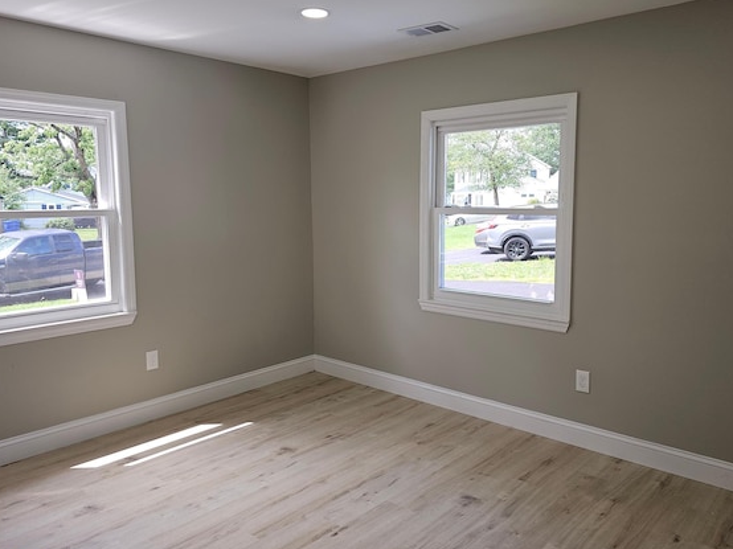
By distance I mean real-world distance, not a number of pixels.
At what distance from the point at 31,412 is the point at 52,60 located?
78.7 inches

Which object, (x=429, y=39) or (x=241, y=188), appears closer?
(x=429, y=39)

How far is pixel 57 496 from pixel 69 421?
697mm

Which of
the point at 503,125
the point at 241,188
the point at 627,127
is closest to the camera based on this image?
the point at 627,127

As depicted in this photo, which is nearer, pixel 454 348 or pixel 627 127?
pixel 627 127

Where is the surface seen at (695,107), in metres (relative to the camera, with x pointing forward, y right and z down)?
(2.88, 1.65, -0.84)

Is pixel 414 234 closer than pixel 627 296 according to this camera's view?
No

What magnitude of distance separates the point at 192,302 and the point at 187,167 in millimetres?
927

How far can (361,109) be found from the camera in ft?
14.5

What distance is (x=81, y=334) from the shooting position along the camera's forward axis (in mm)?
3626

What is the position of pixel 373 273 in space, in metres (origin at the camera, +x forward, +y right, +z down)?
(4.52, 0.06, -0.01)

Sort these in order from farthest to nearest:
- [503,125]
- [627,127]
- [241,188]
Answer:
[241,188] > [503,125] > [627,127]

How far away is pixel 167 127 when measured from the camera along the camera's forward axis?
3.90 metres

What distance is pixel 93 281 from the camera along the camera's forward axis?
373 cm

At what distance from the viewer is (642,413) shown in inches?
126

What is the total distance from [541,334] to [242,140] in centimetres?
250

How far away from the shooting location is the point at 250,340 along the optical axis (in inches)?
179

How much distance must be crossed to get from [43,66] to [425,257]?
8.46ft

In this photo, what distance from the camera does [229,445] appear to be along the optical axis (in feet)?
11.8

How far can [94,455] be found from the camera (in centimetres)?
346

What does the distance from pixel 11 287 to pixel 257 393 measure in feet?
5.92

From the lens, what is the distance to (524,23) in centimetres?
323

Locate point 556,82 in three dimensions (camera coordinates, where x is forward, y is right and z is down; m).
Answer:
(3.36, 1.10, -1.11)
